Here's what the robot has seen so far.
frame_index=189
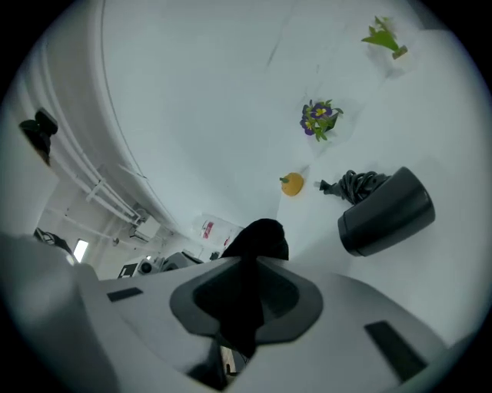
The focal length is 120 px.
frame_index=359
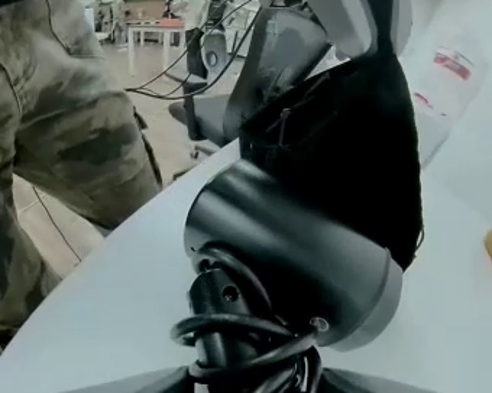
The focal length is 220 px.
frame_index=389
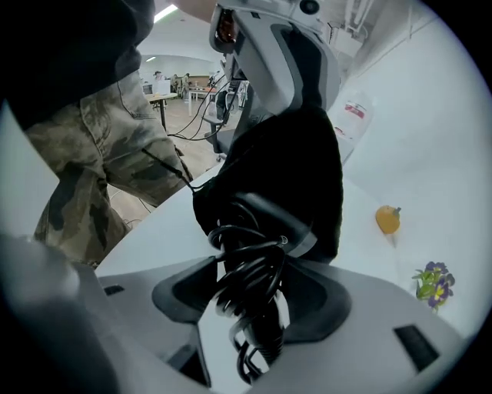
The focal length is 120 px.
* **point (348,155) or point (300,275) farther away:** point (348,155)
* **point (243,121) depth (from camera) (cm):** 75.1
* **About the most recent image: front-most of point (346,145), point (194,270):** point (194,270)
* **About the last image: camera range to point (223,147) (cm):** 89.5
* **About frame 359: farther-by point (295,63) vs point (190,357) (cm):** 87.1
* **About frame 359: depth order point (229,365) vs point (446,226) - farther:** point (446,226)
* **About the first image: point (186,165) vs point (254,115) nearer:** point (254,115)
